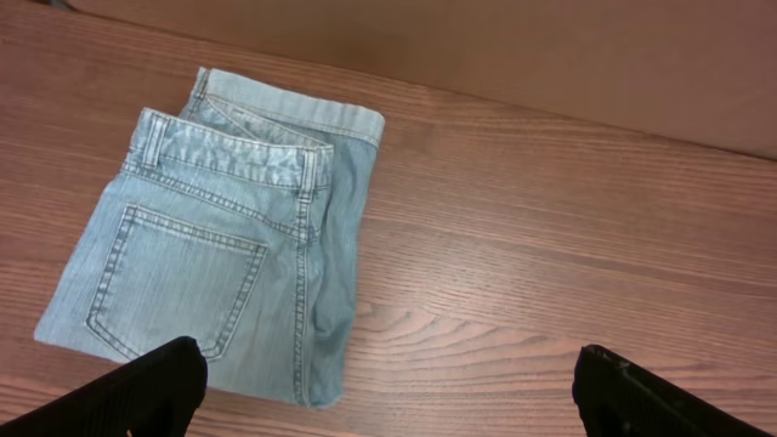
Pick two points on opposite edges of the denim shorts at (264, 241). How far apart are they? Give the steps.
Physical size ≈ 23.9 cm
Endpoints: (101, 198), (355, 265)
Apparent size = √((355 - 101)² + (265 - 198)²) = 263 px
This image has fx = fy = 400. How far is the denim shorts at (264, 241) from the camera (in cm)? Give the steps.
Depth = focal length · physical size / apparent size = 400 · 23.9 / 263 = 36.3 cm
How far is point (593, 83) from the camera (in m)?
0.39
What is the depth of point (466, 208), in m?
0.43
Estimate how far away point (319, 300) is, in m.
0.37
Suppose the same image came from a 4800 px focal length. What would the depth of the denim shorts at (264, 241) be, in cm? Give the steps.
Depth = focal length · physical size / apparent size = 4800 · 23.9 / 263 = 436.2 cm
